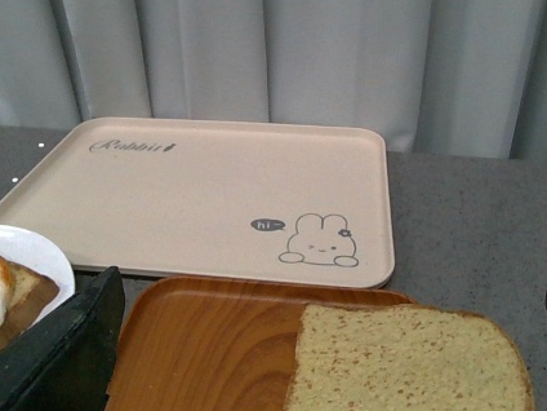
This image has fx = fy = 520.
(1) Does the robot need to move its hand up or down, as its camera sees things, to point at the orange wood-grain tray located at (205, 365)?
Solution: The answer is down.
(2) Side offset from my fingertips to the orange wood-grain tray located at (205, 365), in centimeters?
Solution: 6.2 cm to the left, more or less.
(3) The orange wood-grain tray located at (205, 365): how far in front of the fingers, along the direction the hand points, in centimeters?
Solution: Approximately 16.2 cm.
